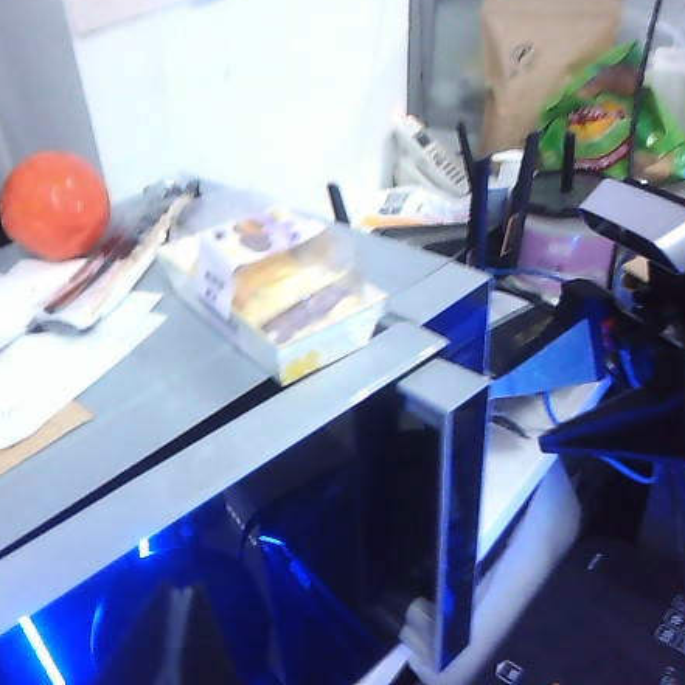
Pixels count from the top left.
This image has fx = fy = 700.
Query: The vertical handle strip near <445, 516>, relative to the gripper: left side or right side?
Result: right
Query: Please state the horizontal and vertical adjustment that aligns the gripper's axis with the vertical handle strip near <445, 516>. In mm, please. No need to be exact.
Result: 118 mm to the right / 216 mm down
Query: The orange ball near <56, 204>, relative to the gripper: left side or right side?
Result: left
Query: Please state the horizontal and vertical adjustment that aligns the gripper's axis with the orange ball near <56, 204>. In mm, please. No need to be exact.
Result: 127 mm to the left / 90 mm down
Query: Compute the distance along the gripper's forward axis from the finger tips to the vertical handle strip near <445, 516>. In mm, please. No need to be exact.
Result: 232 mm
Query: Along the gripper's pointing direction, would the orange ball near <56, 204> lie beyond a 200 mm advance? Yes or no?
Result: yes
